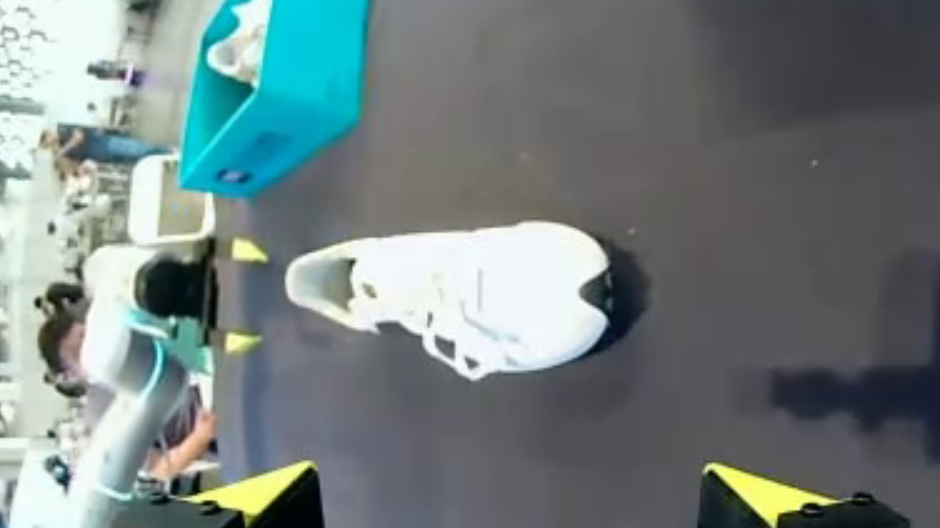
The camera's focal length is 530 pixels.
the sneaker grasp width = 101 mm
